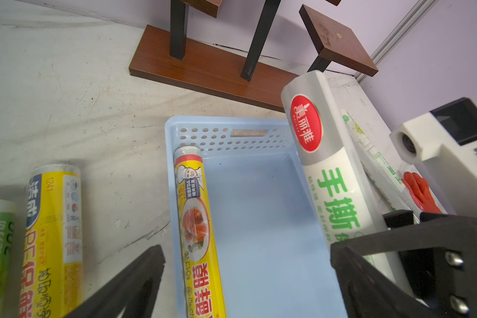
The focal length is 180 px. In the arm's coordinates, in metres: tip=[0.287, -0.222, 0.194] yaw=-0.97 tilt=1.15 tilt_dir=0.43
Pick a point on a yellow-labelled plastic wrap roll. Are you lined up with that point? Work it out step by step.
Yellow-labelled plastic wrap roll: pixel (204, 289)
Spot straight below the gripper: (208, 280)
Offset right in the image ≈ -0.003 m
Offset up in the image ≈ -0.009 m
Image right, in the arm's axes = (cos(yaw), sin(yaw)) = (cos(-0.97), sin(-0.97)) = (0.565, -0.825)
Image up, in the arm's axes = (-sin(yaw), cos(yaw)) = (0.825, 0.565)
Move = offset right × image right + offset up × image up = -0.003 × (0.565, -0.825) + (-0.009) × (0.825, 0.565) = (-0.009, -0.003) m
Goal = tip + move = (0.287, -0.222) + (-0.009, -0.003) = (0.278, -0.225) m
Length of the move = √((-0.009)² + (-0.003)²) = 0.009 m
Lined up (within 0.02 m)? 0.009 < 0.02, so yes
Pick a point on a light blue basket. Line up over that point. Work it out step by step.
Light blue basket: pixel (279, 278)
Spot straight below the gripper: (208, 280)
Offset right in the image ≈ 0.107 m
Offset up in the image ≈ 0.006 m
Image right, in the arm's axes = (cos(yaw), sin(yaw)) = (cos(-0.97), sin(-0.97)) = (0.565, -0.825)
Image up, in the arm's axes = (-sin(yaw), cos(yaw)) = (0.825, 0.565)
Move = offset right × image right + offset up × image up = 0.107 × (0.565, -0.825) + 0.006 × (0.825, 0.565) = (0.065, -0.085) m
Goal = tip + move = (0.287, -0.222) + (0.065, -0.085) = (0.352, -0.307) m
Length of the move = √(0.065² + (-0.085)²) = 0.107 m
Lined up already (within 0.02 m)? 0.107 ≥ 0.02, so no
